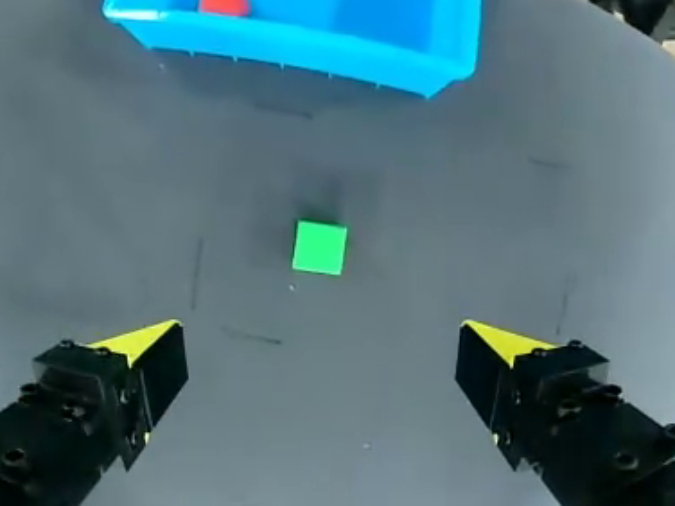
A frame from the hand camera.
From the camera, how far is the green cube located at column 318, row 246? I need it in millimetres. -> The green cube located at column 318, row 246 sits 228 millimetres from the camera.
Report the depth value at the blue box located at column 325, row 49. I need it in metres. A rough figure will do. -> From where the picture was taken, the blue box located at column 325, row 49 is about 0.19 metres away.
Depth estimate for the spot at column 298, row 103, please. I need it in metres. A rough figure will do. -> Looking through the camera, the spot at column 298, row 103 is about 0.24 metres away.
